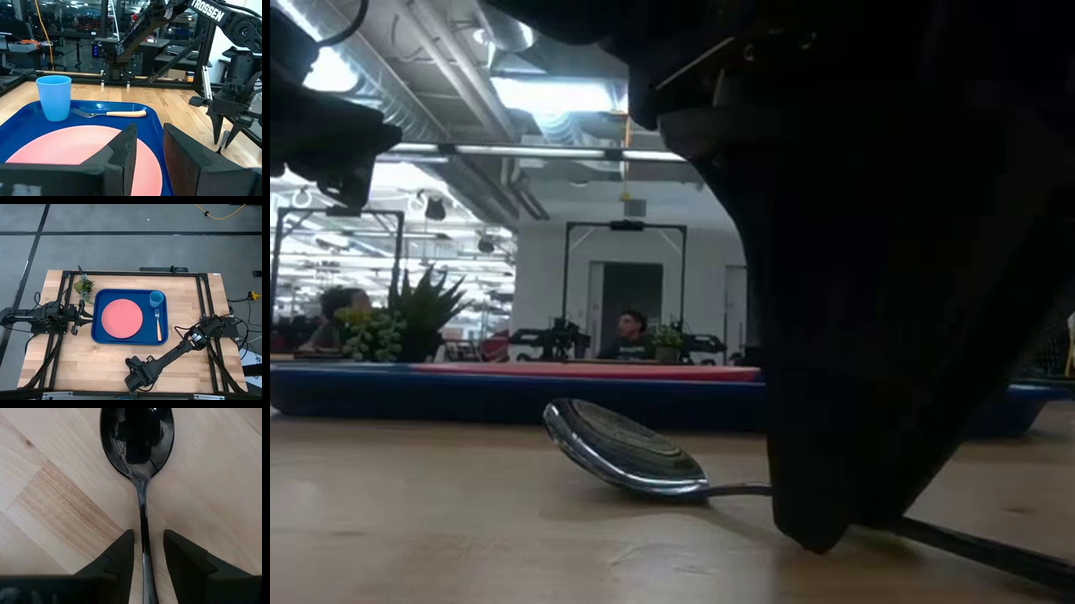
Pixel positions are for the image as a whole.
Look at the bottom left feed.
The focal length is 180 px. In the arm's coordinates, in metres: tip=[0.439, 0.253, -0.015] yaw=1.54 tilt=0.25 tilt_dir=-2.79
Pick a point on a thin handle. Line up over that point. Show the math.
Thin handle: pixel (144, 525)
Where the gripper would land: (153, 536)
Offset right in the image ~ -0.005 m
Offset up in the image ~ 0.008 m
Image right, in the arm's axes = (cos(yaw), sin(yaw)) = (cos(1.54), sin(1.54)) = (0.031, 1.000)
Image up, in the arm's axes = (-sin(yaw), cos(yaw)) = (-1.000, 0.031)
Move = offset right * image right + offset up * image up = -0.005 * (0.031, 1.000) + 0.008 * (-1.000, 0.031) = (-0.008, -0.005) m
Goal = tip + move = (0.439, 0.253) + (-0.008, -0.005) = (0.431, 0.248) m
Distance to move = sqrt((-0.008)**2 + (-0.005)**2) = 0.009 m
Lined up to begin with (within 0.02 m)? 0.009 < 0.02, so yes
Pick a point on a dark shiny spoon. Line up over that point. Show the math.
Dark shiny spoon: pixel (137, 441)
Where the gripper would land: (153, 536)
Offset right in the image ~ -0.010 m
Offset up in the image ~ 0.056 m
Image right, in the arm's axes = (cos(yaw), sin(yaw)) = (cos(1.54), sin(1.54)) = (0.031, 1.000)
Image up, in the arm's axes = (-sin(yaw), cos(yaw)) = (-1.000, 0.031)
Move = offset right * image right + offset up * image up = -0.010 * (0.031, 1.000) + 0.056 * (-1.000, 0.031) = (-0.056, -0.008) m
Goal = tip + move = (0.439, 0.253) + (-0.056, -0.008) = (0.383, 0.245) m
Distance to move = sqrt((-0.056)**2 + (-0.008)**2) = 0.057 m
Lined up to begin with (within 0.02 m)? 0.057 >= 0.02, so no
